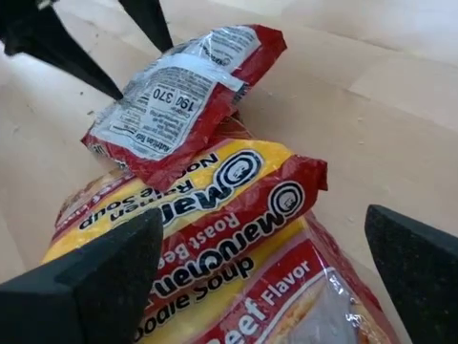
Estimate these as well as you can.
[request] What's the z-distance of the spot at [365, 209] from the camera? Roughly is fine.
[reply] 16 cm
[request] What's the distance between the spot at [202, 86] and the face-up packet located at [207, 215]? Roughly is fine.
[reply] 8 cm
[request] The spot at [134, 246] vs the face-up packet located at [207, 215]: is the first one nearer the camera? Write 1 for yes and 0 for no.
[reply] 1
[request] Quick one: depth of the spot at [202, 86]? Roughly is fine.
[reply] 16 cm
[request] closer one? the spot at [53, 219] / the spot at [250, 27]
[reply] The spot at [250, 27]
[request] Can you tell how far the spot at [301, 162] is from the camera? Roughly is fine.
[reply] 11 cm
